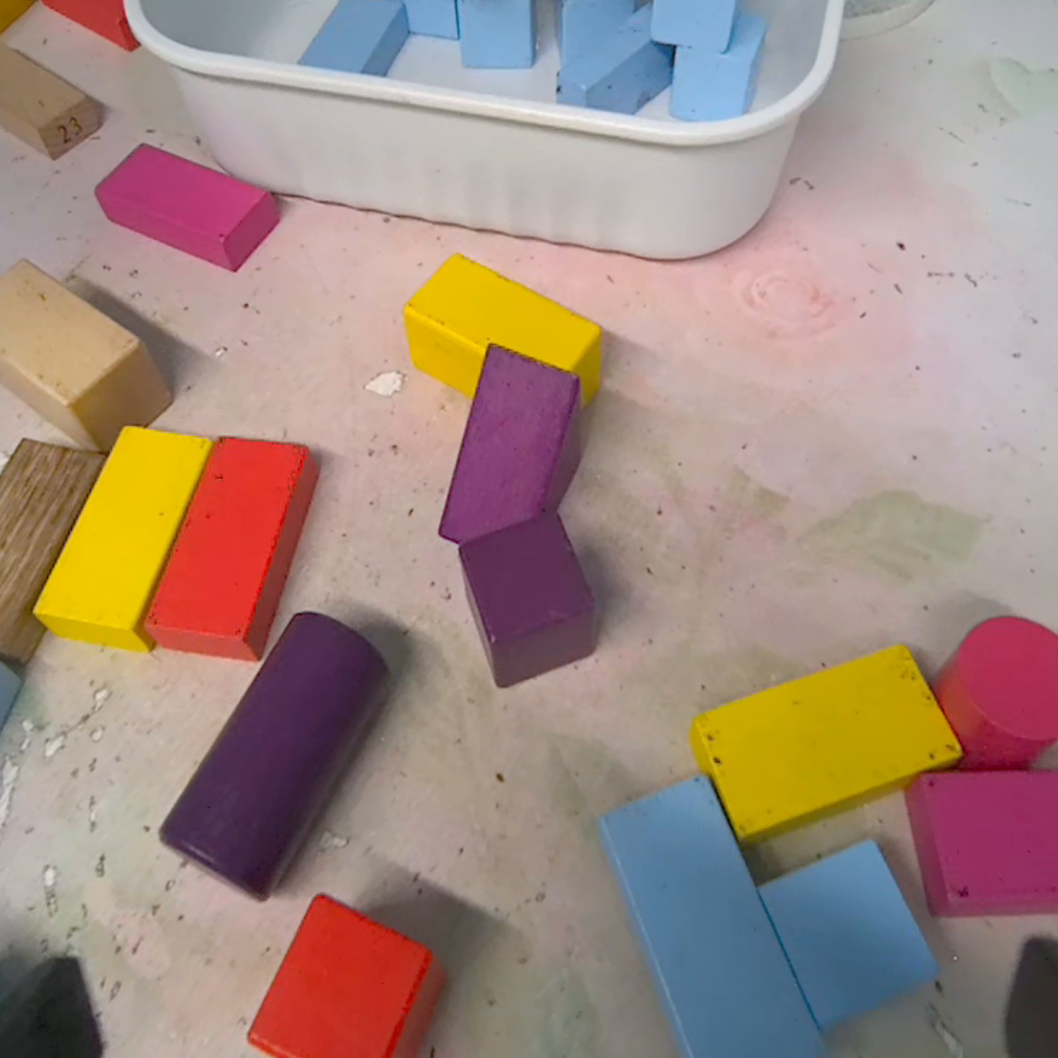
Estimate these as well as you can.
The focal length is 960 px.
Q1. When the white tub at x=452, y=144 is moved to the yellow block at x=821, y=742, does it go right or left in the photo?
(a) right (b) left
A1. a

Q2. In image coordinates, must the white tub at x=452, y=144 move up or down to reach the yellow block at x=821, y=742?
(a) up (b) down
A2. b

